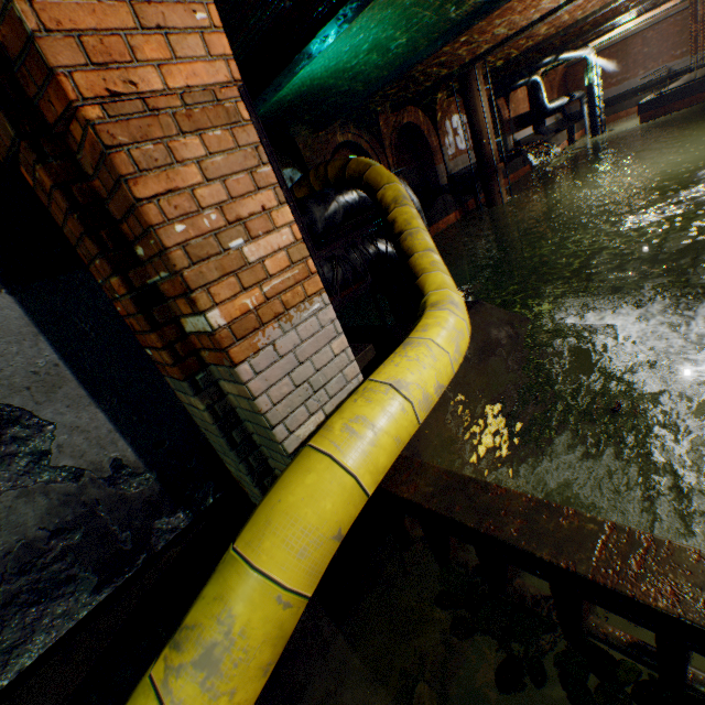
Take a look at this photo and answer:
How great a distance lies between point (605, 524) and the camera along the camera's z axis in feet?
4.11

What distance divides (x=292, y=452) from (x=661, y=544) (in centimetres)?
150

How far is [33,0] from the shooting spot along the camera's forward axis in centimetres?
108

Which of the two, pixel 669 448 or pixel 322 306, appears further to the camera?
pixel 669 448

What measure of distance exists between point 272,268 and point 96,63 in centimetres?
92

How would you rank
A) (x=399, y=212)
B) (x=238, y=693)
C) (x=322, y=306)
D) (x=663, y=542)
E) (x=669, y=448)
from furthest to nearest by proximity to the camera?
(x=399, y=212) > (x=669, y=448) > (x=322, y=306) > (x=238, y=693) > (x=663, y=542)

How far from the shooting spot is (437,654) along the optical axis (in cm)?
162

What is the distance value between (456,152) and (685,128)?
1476cm

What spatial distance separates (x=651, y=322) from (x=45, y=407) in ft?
47.5

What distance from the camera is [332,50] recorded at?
773 cm

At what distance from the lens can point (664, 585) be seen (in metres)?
1.05

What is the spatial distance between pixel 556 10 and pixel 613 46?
3024 cm

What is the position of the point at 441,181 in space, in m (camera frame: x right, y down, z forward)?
(5.17, -9.99, 20.56)

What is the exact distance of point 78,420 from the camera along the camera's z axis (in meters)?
1.80

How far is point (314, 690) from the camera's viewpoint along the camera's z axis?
165 centimetres

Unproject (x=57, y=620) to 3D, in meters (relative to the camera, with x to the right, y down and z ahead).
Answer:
(-1.48, 1.35, 1.78)

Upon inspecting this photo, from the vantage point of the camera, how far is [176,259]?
1.44 metres

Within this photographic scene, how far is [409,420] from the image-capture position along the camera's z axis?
1.85 meters

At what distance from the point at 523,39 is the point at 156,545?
67.1 ft

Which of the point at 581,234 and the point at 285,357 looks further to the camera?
the point at 581,234

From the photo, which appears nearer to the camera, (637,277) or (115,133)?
(115,133)

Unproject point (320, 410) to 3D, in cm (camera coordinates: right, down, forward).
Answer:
(-18, 32, 196)

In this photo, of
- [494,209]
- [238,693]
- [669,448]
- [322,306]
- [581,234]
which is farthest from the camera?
[581,234]
